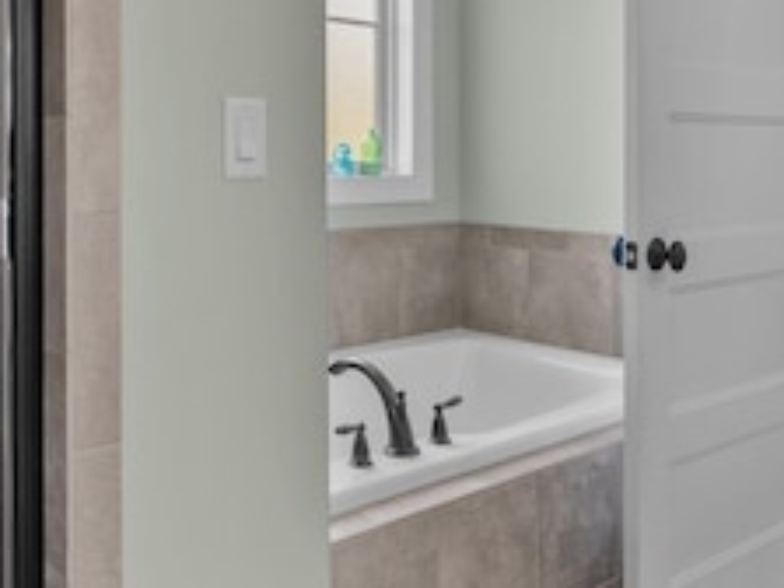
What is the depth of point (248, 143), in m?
1.449
